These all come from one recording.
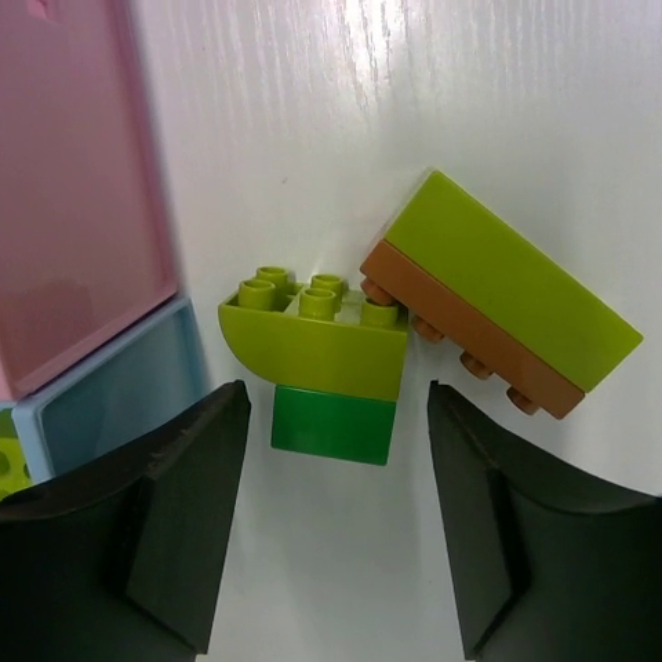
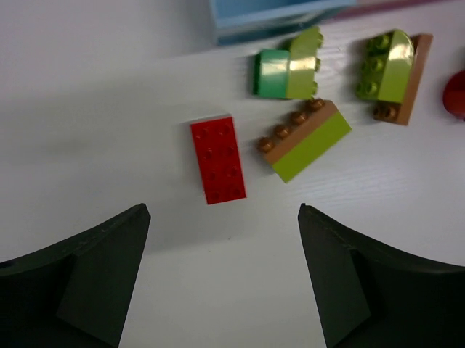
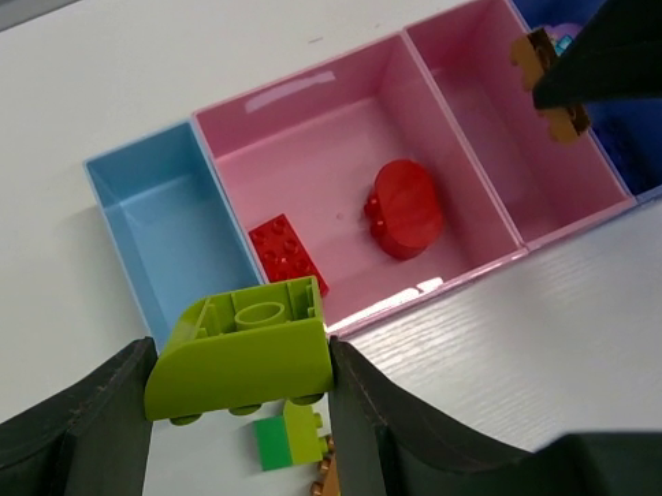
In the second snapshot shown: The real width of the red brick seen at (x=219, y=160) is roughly 3.1 centimetres.
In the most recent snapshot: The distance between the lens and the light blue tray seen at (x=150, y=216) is 39.5 centimetres.
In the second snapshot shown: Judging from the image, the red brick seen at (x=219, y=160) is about 6.3 centimetres long.
